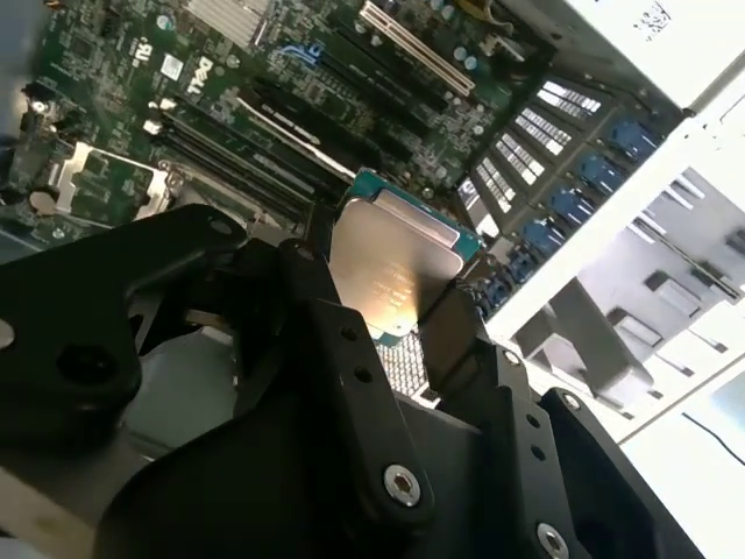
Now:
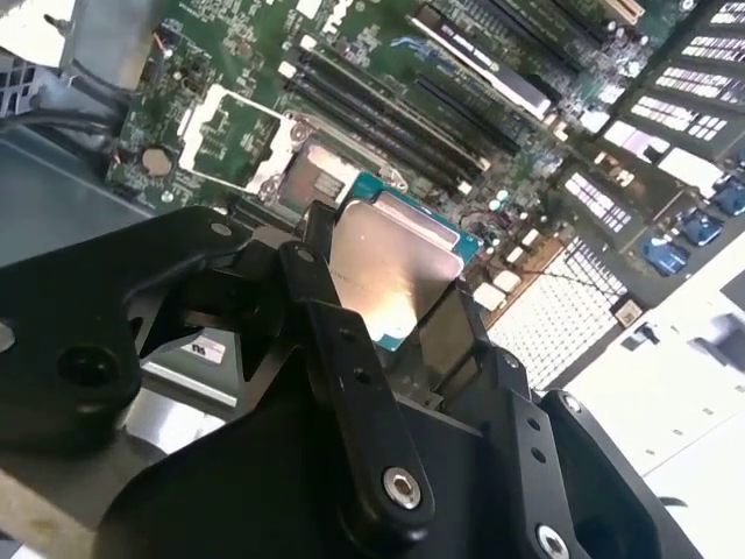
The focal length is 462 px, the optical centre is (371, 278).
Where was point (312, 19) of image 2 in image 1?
[176, 80]
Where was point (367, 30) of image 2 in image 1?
[228, 92]
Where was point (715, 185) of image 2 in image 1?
[510, 256]
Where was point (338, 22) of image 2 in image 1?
[200, 84]
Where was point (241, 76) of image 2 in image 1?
[116, 128]
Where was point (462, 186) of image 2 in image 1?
hidden
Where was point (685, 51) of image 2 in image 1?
[520, 120]
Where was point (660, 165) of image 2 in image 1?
[480, 230]
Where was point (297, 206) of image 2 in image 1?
hidden
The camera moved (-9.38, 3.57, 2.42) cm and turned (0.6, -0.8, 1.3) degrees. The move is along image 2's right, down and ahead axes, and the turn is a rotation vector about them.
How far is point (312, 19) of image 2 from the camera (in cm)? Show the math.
Same point in image 1: (176, 80)
Lens distortion: small
With the camera's turn undone = (176, 80) rotated by (-0.6, 0.8, -1.3) degrees = (180, 91)
Parallax in x = 180 - 312 = -132 px
Pixels from centre = 180 - 371 = -191 px
Depth = (focal length × move right - pixels from centre × move ahead) / parallax = (462 × (-9.38) - (-191) × 2.42) / (-132) = (-4333.56 - (-462.22)) / (-132) = -3871.34 / (-132) = 29.3 cm
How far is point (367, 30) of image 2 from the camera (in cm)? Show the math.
Same point in image 1: (228, 92)
Lens distortion: small
With the camera's turn undone = (228, 92) rotated by (-0.6, 0.8, -1.3) degrees = (232, 102)
Parallax in x = 232 - 367 = -135 px
Pixels from centre = 232 - 371 = -139 px
Depth = (focal length × move right - pixels from centre × move ahead) / parallax = (462 × (-9.38) - (-139) × 2.42) / (-135) = (-4333.56 - (-336.38)) / (-135) = -3997.18 / (-135) = 29.6 cm
